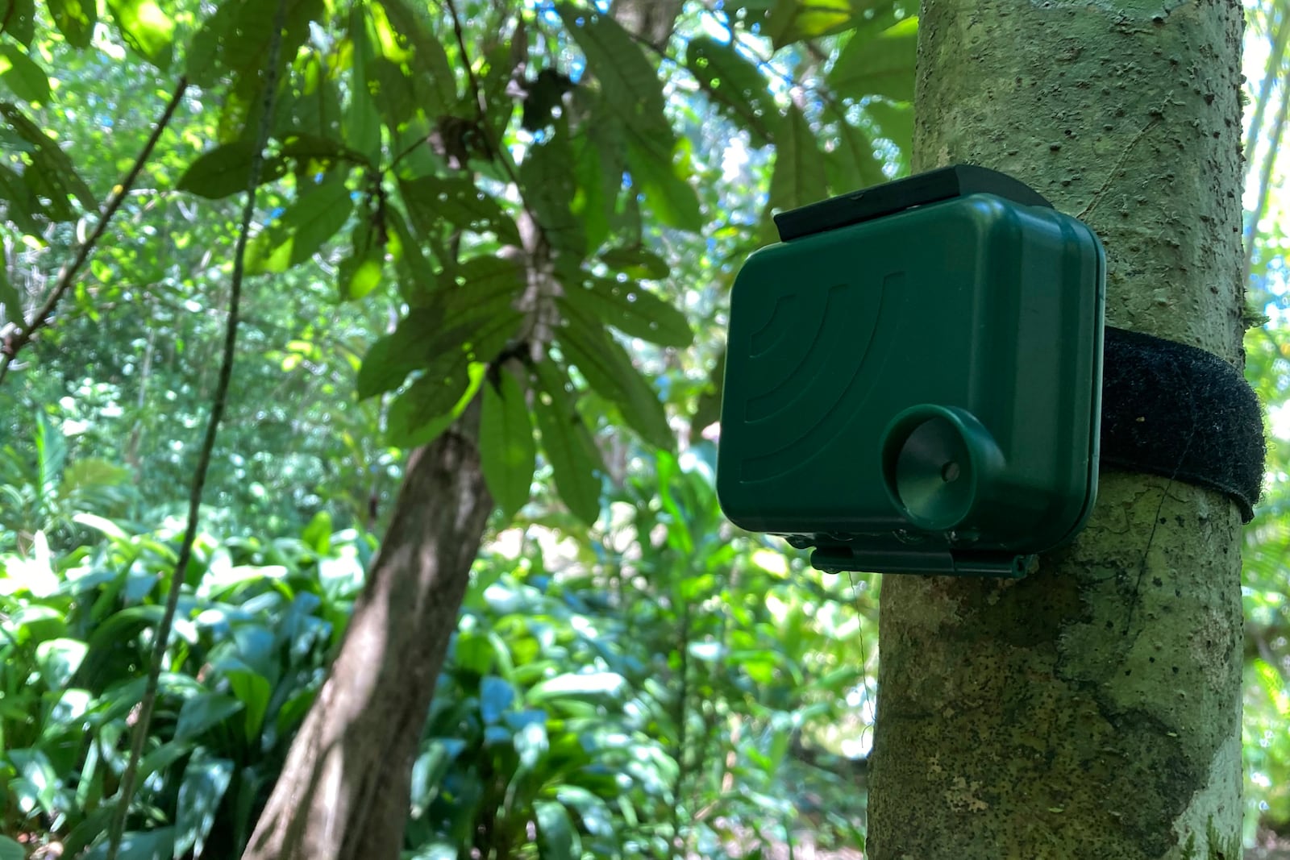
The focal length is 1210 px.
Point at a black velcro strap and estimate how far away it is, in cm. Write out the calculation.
Position in the image: (1182, 417)
Edges: (1104, 355), (1262, 484)
Size in pixels = √((1262 − 1104)² + (484 − 355)²) = 204 px
Real size ≈ 4.8 cm
Distance = focal length × real size / size in pixels = 1210 × 4.8 / 204 = 28.5 cm
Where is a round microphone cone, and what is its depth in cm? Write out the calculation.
Position in the image: (935, 475)
Edges: (929, 418), (941, 528)
Size in pixels = √((941 − 929)² + (528 − 418)²) = 111 px
Real size ≈ 2.4 cm
Distance = focal length × real size / size in pixels = 1210 × 2.4 / 111 = 26.2 cm
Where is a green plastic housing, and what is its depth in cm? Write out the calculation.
Position in the image: (915, 384)
Edges: (729, 516), (1100, 253)
Size in pixels = √((1100 − 729)² + (516 − 253)²) = 455 px
Real size ≈ 10.1 cm
Distance = focal length × real size / size in pixels = 1210 × 10.1 / 455 = 26.9 cm
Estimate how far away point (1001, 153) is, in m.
0.31
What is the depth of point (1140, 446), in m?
0.28
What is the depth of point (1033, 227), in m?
0.26
